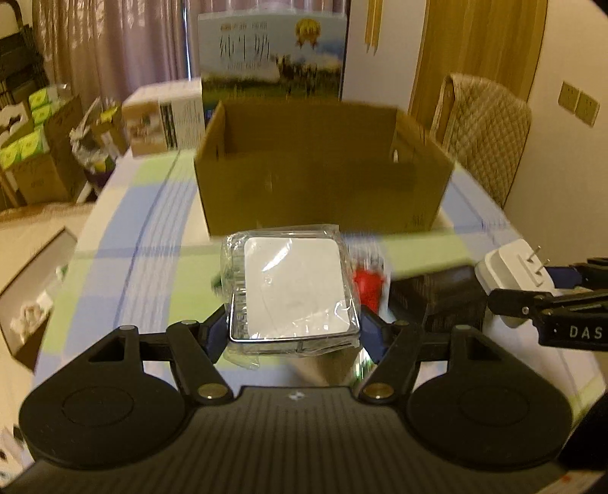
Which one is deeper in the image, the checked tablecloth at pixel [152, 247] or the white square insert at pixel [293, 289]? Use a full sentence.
As for the white square insert at pixel [293, 289] and the checked tablecloth at pixel [152, 247], the farther away is the checked tablecloth.

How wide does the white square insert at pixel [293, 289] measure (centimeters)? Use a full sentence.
The width across the white square insert at pixel [293, 289] works out to 4.9 centimeters.

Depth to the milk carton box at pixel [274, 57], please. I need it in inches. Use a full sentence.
From where the picture was taken, the milk carton box at pixel [274, 57] is about 17.1 inches away.

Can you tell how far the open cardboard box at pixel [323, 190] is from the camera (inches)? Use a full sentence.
Along the camera's viewing axis, the open cardboard box at pixel [323, 190] is 13.3 inches out.

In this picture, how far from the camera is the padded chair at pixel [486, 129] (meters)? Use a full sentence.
Seen from the camera, the padded chair at pixel [486, 129] lies at a depth of 0.696 meters.

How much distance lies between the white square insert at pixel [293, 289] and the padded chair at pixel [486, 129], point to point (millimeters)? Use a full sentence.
The real-world distance between the white square insert at pixel [293, 289] and the padded chair at pixel [486, 129] is approximately 903 millimeters.

